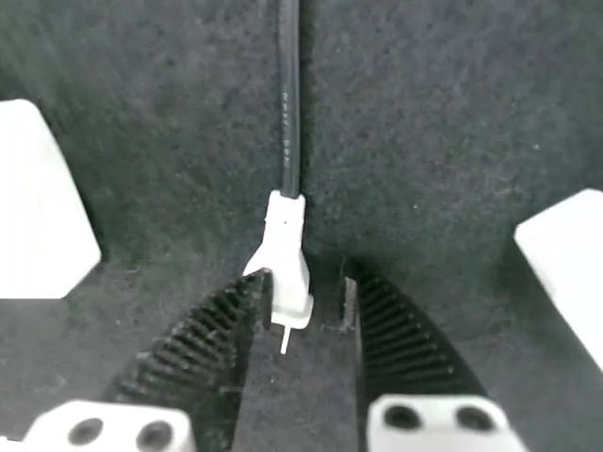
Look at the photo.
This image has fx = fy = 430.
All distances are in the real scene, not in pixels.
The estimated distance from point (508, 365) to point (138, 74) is 13.6 centimeters.
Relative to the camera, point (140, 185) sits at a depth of 11.7 centimeters.
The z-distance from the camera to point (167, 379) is 8.7 centimeters.
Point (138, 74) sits 9.9 centimeters from the camera.
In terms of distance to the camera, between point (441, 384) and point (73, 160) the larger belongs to point (73, 160).
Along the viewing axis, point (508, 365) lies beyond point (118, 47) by 3.9 centimeters.
